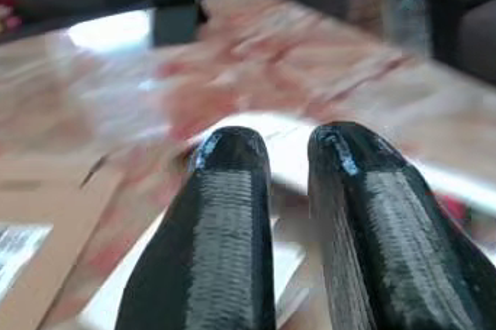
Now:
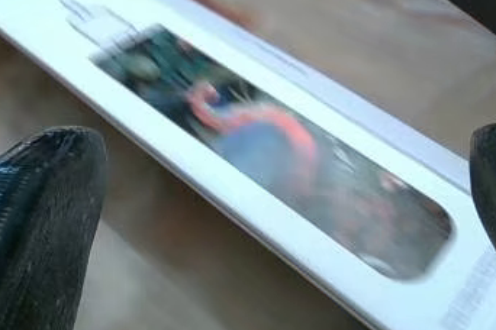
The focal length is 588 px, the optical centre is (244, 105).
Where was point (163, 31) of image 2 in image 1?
hidden
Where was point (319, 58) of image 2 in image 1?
[462, 168]
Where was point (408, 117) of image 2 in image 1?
out of view
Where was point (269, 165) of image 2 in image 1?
hidden
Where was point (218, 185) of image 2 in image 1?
hidden
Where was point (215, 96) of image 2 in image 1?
hidden
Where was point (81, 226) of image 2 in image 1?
on the gripper
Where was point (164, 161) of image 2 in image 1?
hidden
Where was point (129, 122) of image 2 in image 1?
hidden
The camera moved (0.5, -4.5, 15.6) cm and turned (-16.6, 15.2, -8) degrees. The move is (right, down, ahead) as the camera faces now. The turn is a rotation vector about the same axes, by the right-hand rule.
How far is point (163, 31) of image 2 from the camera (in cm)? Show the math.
Same point in image 1: hidden, so can't triangulate
Estimated depth ≈ 23.8 cm
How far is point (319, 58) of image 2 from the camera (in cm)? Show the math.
Same point in image 1: (462, 168)
Lens distortion: small
Corrected for the turn = (462, 168) rotated by (16.6, -15.2, 8) degrees = (299, 15)
Shift in y = 15 − 58 = -43 px
Pixels from centre = 15 − 105 = -90 px
Depth = (focal length × move down − pixels from centre × move ahead) / shift = (588 × (-4.5) − (-90) × 15.6) / (-43) = (-2646 − (-1404)) / (-43) = -1242 / (-43) = 28.9 cm
